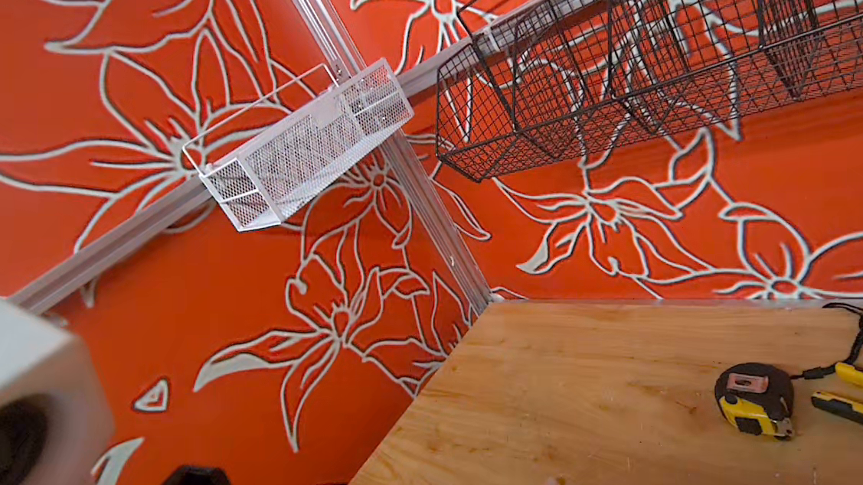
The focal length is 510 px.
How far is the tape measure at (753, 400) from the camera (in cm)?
44.5
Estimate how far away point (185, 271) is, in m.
0.662
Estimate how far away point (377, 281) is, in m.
0.854
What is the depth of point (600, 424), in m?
0.582
